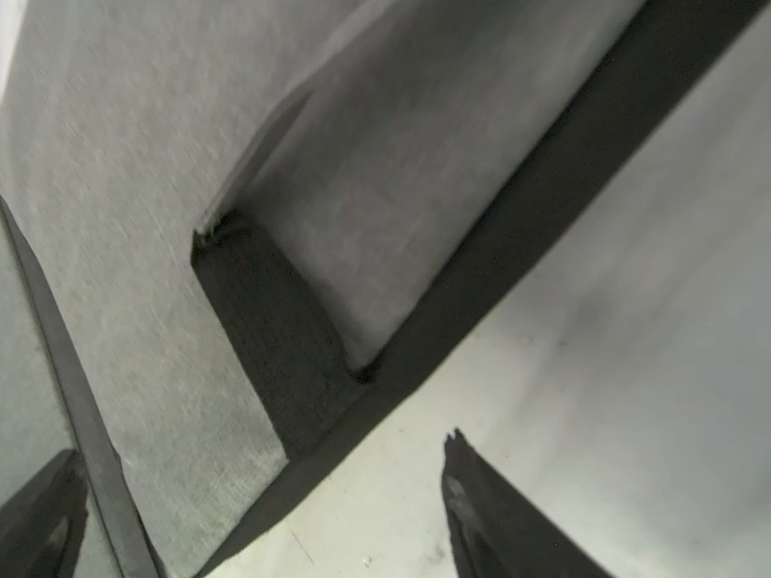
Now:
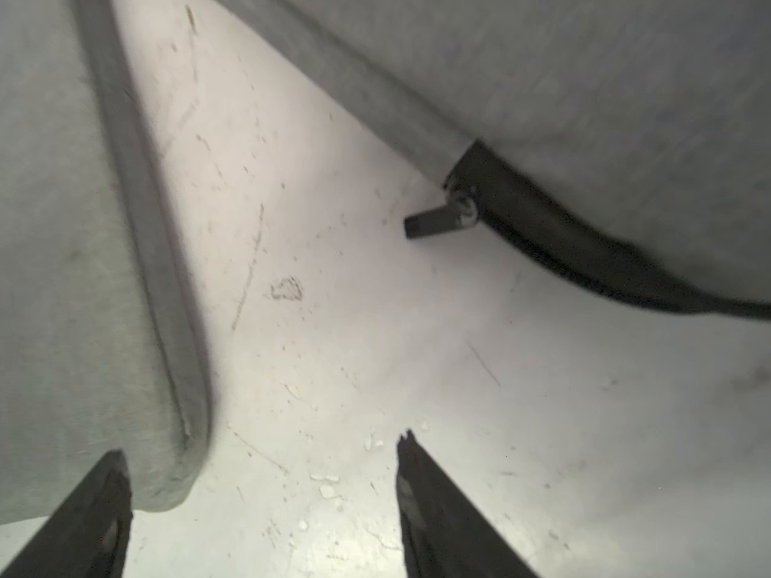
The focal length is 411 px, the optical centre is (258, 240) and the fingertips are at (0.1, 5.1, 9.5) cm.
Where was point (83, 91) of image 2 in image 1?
[38, 358]
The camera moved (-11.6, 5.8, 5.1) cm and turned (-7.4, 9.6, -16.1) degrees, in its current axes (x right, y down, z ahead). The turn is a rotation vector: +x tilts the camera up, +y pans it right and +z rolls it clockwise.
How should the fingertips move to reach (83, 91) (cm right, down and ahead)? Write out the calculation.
In image 1: (38, 358)
Lens distortion: small
With the camera's turn undone = (38, 358) rotated by (7.4, -9.6, 16.1) degrees = (-74, 232)
Disparity in x = -74 - 83 = -157 px
Pixels from centre = -74 - 258 = -332 px
Depth = (focal length * move right - pixels from centre * move ahead) / disparity = (411 * (-11.6) - (-332) * 5.1) / (-157) = (-4767.6 - (-1693.2)) / (-157) = -3074.4 / (-157) = 19.6 cm
Right of the camera ≈ -8.4 cm
Down from the camera ≈ -6.6 cm
Offset = (right, down, depth) - fingertips = (-8.4, -6.6, 19.6) - (0.1, 5.1, 9.5) = (-8.5, -11.7, 10.1) cm
Would closing now pinch that exact spot? no
